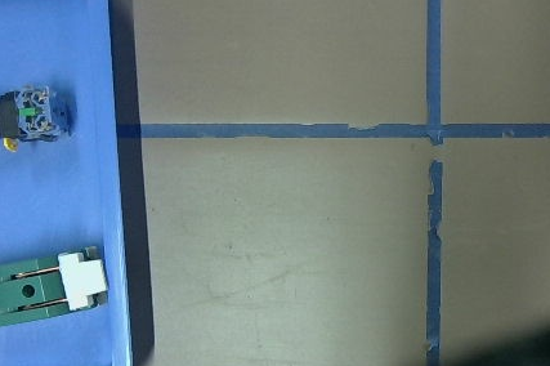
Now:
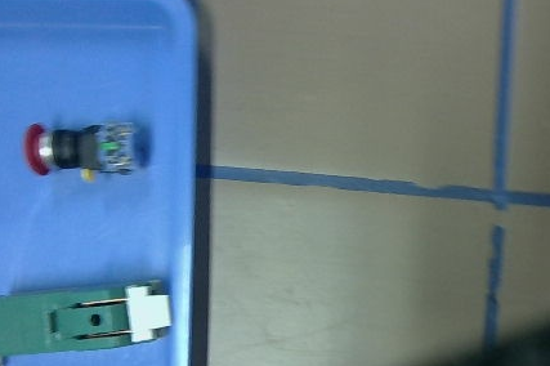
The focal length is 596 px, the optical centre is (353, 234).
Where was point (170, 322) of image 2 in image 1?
[106, 287]
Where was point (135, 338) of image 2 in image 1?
[72, 306]
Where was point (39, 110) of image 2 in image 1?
out of view
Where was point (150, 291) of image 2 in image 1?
[83, 258]
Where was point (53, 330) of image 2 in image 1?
out of view
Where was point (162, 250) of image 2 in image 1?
[96, 216]
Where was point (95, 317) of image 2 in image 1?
[29, 288]
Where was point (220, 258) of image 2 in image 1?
[156, 218]
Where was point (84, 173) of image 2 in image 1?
[6, 142]
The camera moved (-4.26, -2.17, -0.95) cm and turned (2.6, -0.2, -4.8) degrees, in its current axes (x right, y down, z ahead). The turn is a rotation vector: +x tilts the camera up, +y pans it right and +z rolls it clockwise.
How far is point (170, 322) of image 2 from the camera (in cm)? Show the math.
Same point in image 1: (106, 287)
Lens distortion: small
With the camera's turn undone = (106, 287) rotated by (-2.6, 0.2, 4.8) degrees = (103, 293)
Disparity in x = 103 - 170 = -67 px
Pixels from centre = 103 - 353 = -250 px
Depth = (focal length * move right - pixels from centre * move ahead) / disparity = (596 * (-4.26) - (-250) * (-0.95)) / (-67) = (-2538.96 - 237.5) / (-67) = -2776.46 / (-67) = 41.4 cm
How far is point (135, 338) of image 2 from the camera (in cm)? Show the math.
Same point in image 1: (72, 306)
Lens distortion: small
With the camera's turn undone = (72, 306) rotated by (-2.6, 0.2, 4.8) degrees = (67, 310)
Disparity in x = 67 - 135 = -68 px
Pixels from centre = 67 - 353 = -286 px
Depth = (focal length * move right - pixels from centre * move ahead) / disparity = (596 * (-4.26) - (-286) * (-0.95)) / (-68) = (-2538.96 - 271.7) / (-68) = -2810.66 / (-68) = 41.3 cm
